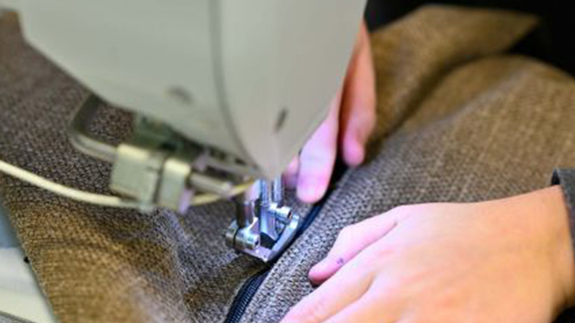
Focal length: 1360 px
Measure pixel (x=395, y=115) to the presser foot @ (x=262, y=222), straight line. The distance is about 16.8 centimeters.
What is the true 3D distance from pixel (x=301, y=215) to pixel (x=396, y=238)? About 7.5 centimeters.
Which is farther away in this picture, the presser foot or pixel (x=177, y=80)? The presser foot is the farther one.
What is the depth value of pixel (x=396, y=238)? I'd say 69.2 centimeters.
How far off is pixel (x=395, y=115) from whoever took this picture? That's 83.3 centimeters.
